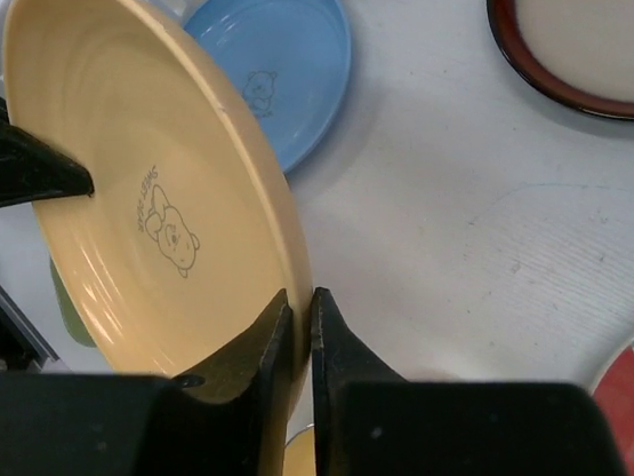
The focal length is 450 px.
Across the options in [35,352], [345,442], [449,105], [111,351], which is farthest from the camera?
[35,352]

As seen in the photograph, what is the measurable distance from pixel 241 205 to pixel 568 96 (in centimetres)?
21.5

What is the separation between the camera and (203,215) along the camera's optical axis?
18.1 cm

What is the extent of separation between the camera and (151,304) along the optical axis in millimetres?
231

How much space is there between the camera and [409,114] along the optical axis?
0.328m

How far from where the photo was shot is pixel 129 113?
0.191 metres

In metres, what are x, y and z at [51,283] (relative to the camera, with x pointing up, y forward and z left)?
(-0.048, 0.478, 0.283)

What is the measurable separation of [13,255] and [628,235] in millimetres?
597

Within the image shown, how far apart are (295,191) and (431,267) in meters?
0.125

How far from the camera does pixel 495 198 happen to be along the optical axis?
0.289 m

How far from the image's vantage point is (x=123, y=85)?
182mm

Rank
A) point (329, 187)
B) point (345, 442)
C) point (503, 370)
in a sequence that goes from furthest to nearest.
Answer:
point (329, 187)
point (503, 370)
point (345, 442)

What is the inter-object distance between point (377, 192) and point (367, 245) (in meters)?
0.039

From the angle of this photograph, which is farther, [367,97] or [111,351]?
[367,97]

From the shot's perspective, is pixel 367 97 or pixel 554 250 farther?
pixel 367 97

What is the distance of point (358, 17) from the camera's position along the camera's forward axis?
365mm

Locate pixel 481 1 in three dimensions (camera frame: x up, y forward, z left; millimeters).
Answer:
(169, 320, -118)

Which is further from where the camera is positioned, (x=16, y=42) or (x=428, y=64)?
(x=428, y=64)

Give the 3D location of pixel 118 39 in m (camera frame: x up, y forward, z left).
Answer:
(0.073, 0.166, 0.073)

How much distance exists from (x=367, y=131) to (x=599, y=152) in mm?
155

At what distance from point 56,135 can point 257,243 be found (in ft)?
0.452

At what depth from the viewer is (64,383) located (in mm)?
33

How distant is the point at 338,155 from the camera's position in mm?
348
